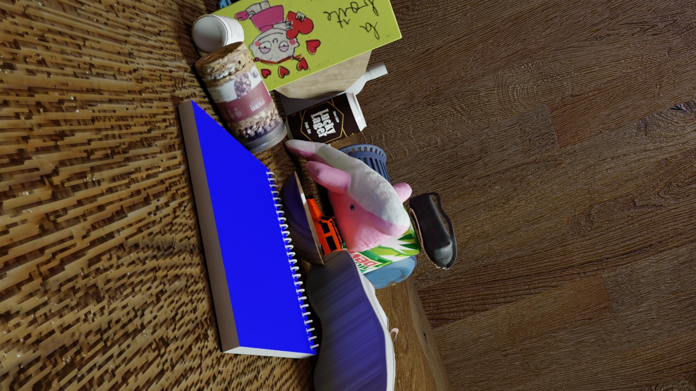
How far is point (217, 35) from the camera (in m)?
0.555
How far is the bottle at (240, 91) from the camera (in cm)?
52.5
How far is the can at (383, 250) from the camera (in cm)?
79.8
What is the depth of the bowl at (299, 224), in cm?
59.3
